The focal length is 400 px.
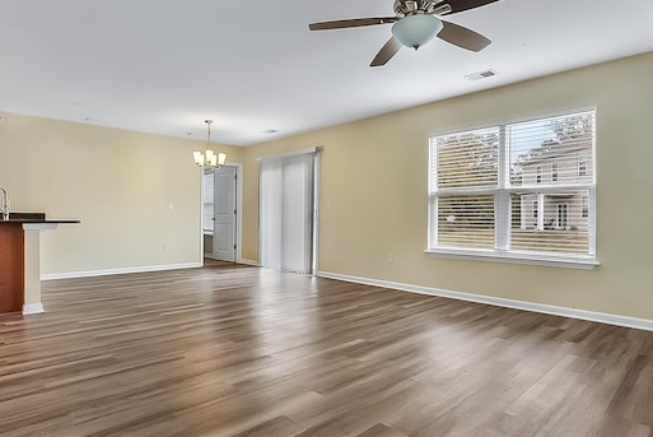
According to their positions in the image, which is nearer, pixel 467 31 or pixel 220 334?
pixel 467 31

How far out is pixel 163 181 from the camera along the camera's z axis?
7.15 m

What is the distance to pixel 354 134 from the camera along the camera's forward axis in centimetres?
622

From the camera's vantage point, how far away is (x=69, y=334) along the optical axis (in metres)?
3.25

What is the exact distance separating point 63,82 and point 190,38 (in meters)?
2.04

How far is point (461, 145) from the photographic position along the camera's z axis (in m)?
5.04

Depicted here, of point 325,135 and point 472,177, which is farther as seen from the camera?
point 325,135

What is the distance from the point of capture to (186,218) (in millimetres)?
7477

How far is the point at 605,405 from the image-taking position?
222 cm

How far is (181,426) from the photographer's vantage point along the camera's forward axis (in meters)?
1.87

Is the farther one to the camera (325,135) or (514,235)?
(325,135)

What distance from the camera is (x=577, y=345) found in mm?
3240

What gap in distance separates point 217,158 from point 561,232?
190 inches

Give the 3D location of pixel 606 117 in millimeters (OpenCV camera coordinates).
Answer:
(2688, -971, 3947)

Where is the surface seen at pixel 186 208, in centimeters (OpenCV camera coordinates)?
(-268, -20, 747)

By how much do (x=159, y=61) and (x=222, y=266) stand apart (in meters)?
4.66

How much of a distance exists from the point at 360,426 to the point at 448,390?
27.4 inches

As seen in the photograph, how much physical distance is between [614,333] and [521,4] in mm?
2865

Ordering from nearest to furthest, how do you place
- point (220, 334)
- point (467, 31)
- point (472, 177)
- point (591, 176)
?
point (467, 31)
point (220, 334)
point (591, 176)
point (472, 177)

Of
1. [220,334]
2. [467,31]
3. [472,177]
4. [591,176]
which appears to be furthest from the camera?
[472,177]

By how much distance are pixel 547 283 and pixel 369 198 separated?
2570 mm

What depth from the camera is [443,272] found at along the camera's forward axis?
5.14 meters

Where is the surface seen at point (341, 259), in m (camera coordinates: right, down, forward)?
(0.23, 0.65, 6.40)
